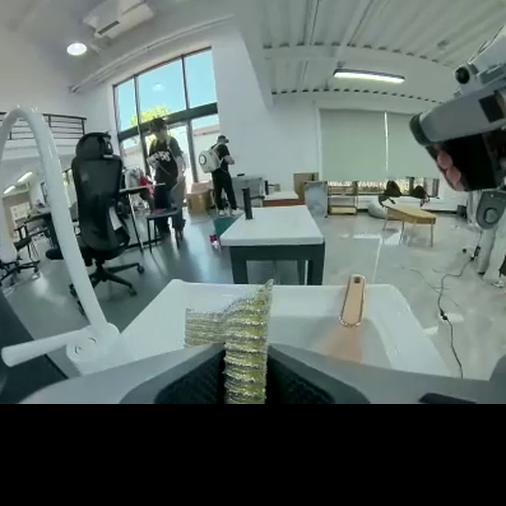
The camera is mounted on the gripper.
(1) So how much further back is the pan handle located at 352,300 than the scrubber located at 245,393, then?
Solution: 0.21 m
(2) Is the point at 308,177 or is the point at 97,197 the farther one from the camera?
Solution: the point at 308,177
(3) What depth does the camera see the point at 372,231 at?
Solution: 3.02 m
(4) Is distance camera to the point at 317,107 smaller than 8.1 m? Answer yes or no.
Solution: yes
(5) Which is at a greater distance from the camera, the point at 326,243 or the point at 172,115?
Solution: the point at 172,115
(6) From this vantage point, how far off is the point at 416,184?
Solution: 4.26 m
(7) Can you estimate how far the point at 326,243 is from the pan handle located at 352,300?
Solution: 2.56 m
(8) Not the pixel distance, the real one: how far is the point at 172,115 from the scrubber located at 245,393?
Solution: 5.98 m
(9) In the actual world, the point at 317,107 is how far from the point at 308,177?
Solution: 1.66 m
